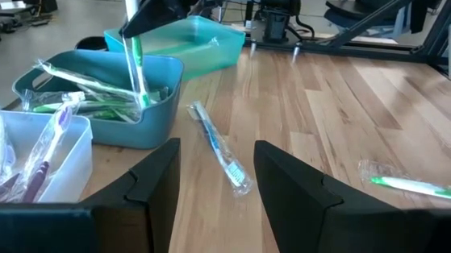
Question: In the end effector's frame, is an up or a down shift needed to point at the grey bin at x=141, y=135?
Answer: down

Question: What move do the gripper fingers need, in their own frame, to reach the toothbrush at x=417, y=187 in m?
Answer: 0.25 right, 0.13 down, 0.15 forward

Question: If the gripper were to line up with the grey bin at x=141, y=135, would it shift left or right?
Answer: left

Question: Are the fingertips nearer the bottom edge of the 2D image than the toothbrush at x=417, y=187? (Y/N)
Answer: N

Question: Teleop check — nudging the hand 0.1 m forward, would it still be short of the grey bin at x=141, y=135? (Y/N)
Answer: Y

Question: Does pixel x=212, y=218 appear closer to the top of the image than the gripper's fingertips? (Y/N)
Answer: N

